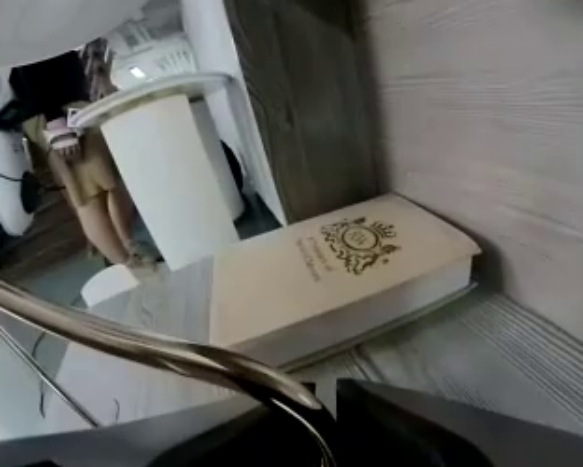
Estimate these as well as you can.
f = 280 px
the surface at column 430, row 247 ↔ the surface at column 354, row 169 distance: 15cm
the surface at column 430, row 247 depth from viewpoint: 23cm
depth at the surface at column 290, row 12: 25cm
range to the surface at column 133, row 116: 91cm
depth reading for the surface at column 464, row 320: 20cm
